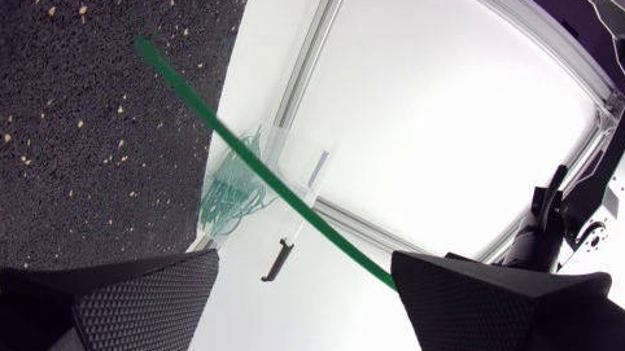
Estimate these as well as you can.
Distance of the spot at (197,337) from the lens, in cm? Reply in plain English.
The camera is separated from the spot at (197,337) by 49.1 cm.
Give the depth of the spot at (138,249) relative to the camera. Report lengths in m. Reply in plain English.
The spot at (138,249) sits 0.307 m from the camera.
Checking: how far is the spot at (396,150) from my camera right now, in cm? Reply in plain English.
From the lens, the spot at (396,150) is about 74.0 cm away.
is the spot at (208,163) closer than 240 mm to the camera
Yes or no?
no
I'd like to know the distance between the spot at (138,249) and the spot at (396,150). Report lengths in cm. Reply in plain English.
The distance separating the spot at (138,249) and the spot at (396,150) is roughly 62.8 cm.
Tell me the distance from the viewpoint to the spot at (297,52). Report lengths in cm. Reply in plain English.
In camera coordinates, the spot at (297,52) has a depth of 62.1 cm.
